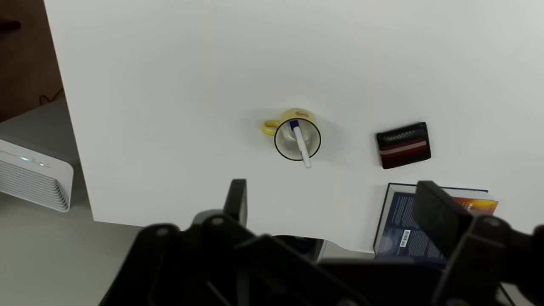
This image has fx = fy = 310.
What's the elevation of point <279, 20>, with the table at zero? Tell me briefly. It's 0 inches up.
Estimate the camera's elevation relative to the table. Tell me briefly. It's 26 inches up.
